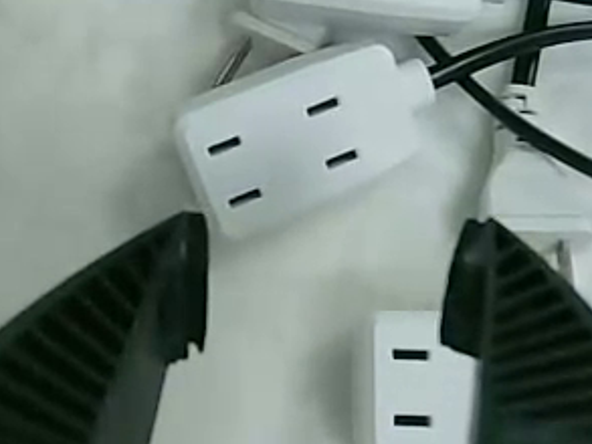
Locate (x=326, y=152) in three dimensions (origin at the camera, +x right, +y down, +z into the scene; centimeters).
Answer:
(0.6, -1.4, 18.8)

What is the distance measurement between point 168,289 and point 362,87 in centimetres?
8.1

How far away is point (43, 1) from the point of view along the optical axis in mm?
225

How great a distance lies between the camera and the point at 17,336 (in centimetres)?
10.4

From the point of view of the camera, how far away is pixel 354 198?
0.207 metres

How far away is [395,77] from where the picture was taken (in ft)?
0.620

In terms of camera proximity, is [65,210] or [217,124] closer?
[217,124]

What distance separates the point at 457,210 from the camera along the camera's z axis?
0.205 metres

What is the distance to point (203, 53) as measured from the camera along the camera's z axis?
0.219 m

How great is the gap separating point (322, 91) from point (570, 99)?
63mm

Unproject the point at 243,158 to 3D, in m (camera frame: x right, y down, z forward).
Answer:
(-0.011, -0.013, 0.186)

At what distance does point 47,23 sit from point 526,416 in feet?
0.557

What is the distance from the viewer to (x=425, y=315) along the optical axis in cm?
17.9

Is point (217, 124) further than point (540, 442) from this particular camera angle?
Yes

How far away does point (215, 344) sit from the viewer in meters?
0.201

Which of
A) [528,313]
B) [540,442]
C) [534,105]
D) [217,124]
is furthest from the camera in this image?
[534,105]

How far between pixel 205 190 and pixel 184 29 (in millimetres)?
54

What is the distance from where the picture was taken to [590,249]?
0.200 m

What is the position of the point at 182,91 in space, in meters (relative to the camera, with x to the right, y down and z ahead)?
(-0.027, -0.031, 0.216)

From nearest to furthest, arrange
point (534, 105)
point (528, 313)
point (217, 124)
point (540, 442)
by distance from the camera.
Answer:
1. point (540, 442)
2. point (528, 313)
3. point (217, 124)
4. point (534, 105)

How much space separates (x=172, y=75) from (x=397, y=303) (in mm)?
76

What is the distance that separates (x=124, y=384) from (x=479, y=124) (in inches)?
5.07

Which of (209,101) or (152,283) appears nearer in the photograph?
(152,283)
